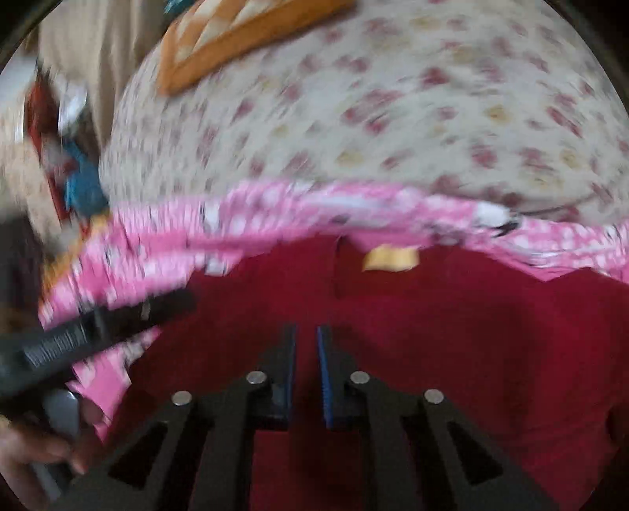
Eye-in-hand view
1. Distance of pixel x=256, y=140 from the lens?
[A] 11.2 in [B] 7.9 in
A
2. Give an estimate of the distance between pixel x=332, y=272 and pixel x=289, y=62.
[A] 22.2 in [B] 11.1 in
B
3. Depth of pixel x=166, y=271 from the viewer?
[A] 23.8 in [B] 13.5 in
B
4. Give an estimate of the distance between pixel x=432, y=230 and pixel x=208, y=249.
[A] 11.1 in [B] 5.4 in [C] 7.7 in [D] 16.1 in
A
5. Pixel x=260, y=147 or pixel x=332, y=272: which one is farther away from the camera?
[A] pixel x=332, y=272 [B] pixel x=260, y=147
B
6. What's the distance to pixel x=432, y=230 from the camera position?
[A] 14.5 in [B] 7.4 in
B
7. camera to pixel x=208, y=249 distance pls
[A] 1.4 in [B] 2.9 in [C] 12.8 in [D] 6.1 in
C
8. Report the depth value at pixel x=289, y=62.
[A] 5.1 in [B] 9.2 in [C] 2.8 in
B
